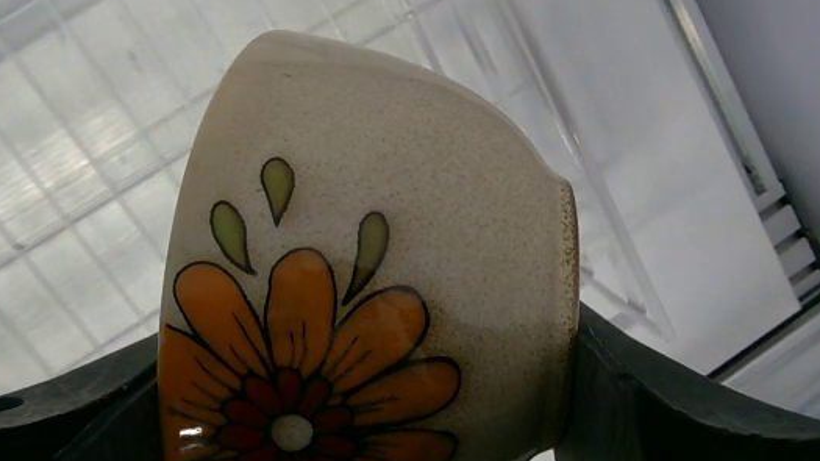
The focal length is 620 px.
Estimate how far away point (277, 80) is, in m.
0.10
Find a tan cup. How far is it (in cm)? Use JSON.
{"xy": [372, 286], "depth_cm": 9.3}
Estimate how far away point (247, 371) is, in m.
0.09
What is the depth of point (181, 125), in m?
0.33
